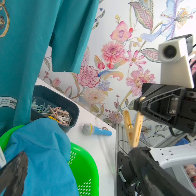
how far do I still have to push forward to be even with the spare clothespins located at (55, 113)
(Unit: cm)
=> 34.7 cm
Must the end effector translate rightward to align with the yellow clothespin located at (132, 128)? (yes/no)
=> Yes
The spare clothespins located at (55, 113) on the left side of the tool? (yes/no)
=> Yes
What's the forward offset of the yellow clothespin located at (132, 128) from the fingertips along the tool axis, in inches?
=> 2.9 in
